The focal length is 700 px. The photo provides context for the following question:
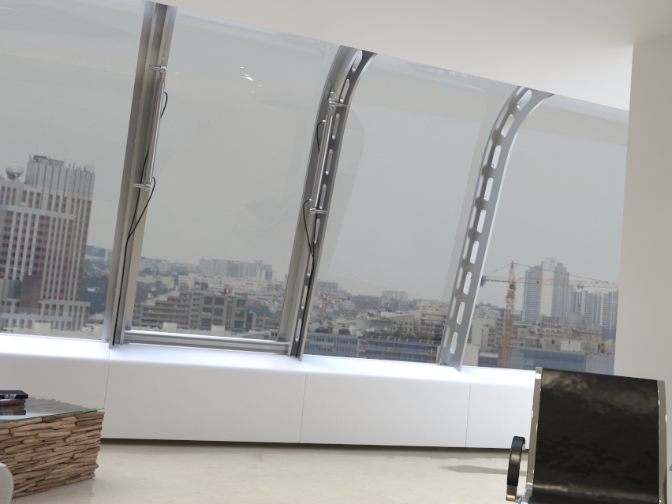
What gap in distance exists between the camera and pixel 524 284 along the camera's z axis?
6.80m

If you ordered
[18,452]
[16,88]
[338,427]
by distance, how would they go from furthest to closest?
1. [338,427]
2. [16,88]
3. [18,452]

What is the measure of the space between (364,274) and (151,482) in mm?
2694

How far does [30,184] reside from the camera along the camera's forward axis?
211 inches

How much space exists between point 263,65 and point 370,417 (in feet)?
9.94

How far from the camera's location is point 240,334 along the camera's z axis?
6.10m

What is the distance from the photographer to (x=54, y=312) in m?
5.62

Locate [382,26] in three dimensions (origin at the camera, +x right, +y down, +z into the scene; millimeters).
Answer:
(287, -1378, 4266)

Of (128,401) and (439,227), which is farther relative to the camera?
(439,227)

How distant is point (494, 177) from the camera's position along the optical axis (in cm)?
623

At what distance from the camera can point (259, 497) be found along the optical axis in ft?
13.8

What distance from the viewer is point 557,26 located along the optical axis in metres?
4.01

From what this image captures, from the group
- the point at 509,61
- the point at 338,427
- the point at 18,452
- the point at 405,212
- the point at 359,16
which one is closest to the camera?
the point at 18,452

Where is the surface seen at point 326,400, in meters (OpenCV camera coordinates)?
(-0.08, 1.23, 5.81)

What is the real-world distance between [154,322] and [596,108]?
4294 millimetres

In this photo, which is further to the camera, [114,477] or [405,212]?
[405,212]

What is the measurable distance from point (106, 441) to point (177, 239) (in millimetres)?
1654

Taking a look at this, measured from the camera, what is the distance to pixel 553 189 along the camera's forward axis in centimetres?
664

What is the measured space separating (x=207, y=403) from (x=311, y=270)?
1362 mm

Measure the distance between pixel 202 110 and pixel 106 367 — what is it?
211 centimetres

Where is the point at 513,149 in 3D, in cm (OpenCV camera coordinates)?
(164, -95, 641)

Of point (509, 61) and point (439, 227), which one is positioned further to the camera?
point (439, 227)

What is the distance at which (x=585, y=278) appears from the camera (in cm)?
699
